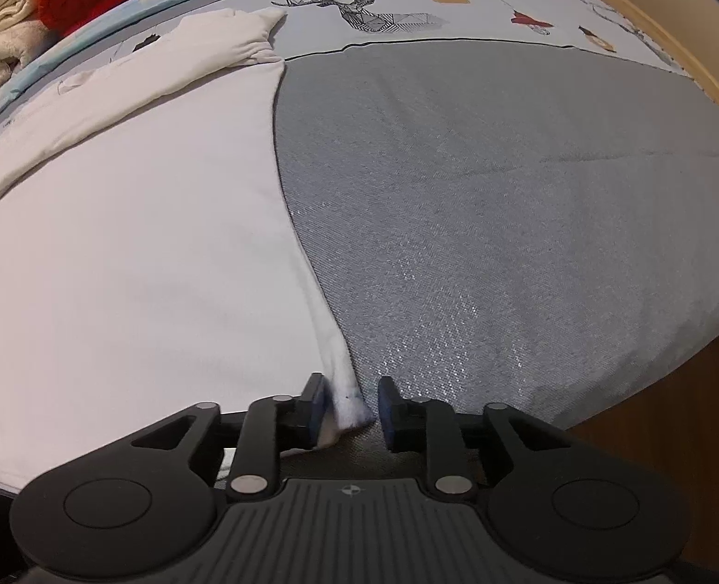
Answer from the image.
The spot at 383,206 appears at a camera distance of 20.6 centimeters.
The spot at 237,93 appears at a camera distance of 26.1 centimeters.
The spot at 263,29 appears at a camera distance of 30.2 centimeters.
The spot at 108,419 appears at a camera distance of 15.6 centimeters.
